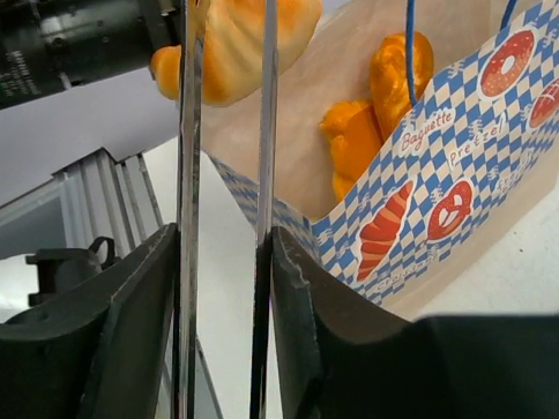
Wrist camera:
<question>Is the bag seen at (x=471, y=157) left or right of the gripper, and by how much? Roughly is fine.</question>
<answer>6 inches to the right</answer>
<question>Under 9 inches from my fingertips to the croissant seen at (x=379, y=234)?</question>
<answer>yes</answer>
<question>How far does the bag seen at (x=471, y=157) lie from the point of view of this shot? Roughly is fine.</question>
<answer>12 inches</answer>
